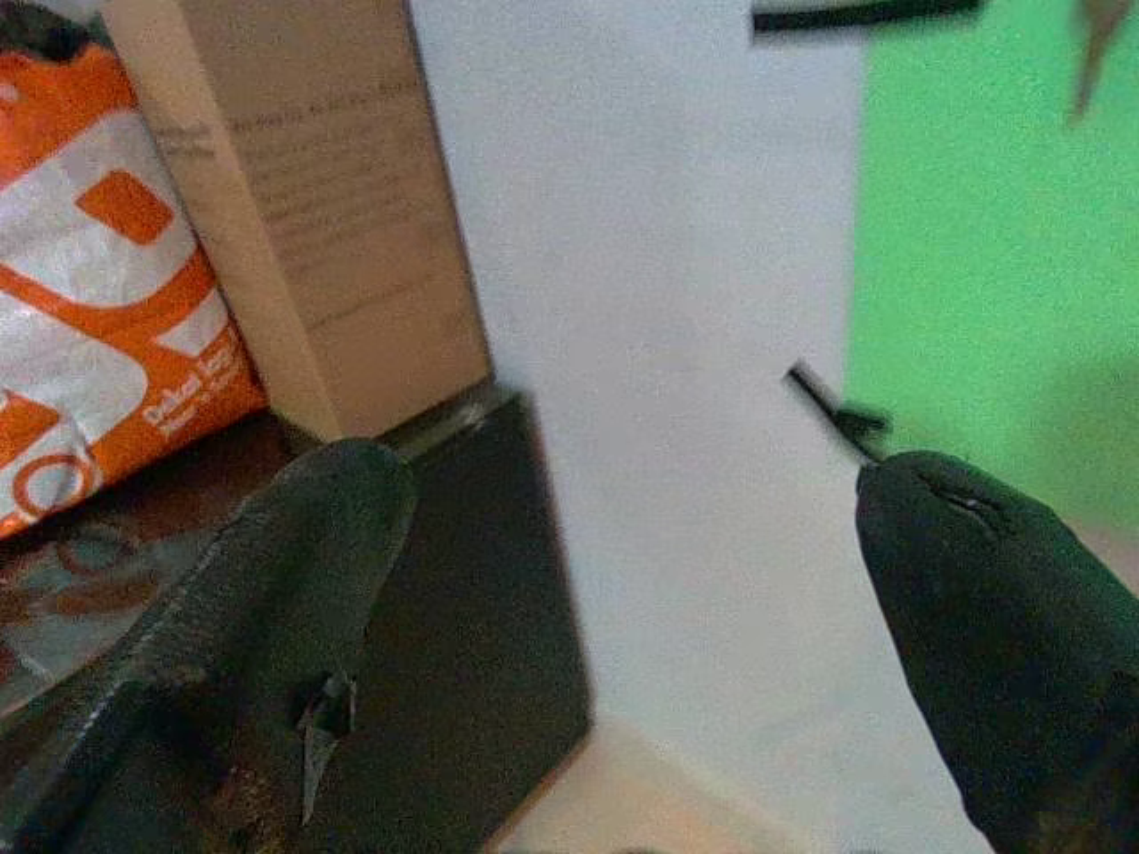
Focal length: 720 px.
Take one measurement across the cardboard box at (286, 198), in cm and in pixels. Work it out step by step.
Real span ≈ 21.5 cm
Edge pixels: (200, 235), (437, 134)
Span in the image = √((437 - 200)² + (235 - 134)²) = 258 px
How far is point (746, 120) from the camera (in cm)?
40.6
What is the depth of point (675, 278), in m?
0.495
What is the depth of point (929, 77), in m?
0.333
